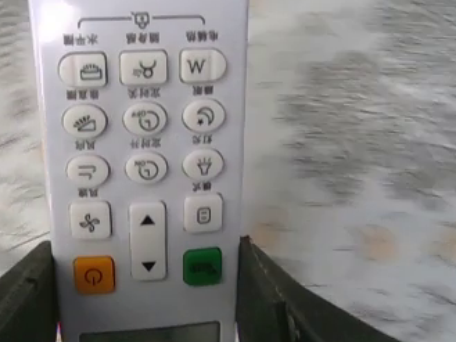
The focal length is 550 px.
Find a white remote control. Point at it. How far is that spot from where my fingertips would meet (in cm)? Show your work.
Where the fingertips would meet: at (150, 253), depth ≈ 14.9 cm
White remote control: at (137, 0), depth ≈ 10.9 cm
Forward = object depth − fingertip depth = 10.9 − 14.9 = -4.0 cm
Right of the fingertips ≈ -0.2 cm
Down from the fingertips ≈ -5.6 cm
Straight-line distance = √(forward² + right² + down²) = √((-4.0)² + (-0.2)² + (-5.6)²) = 6.9 cm
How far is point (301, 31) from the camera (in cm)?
21.1
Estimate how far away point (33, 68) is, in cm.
26.9
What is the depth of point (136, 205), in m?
0.122
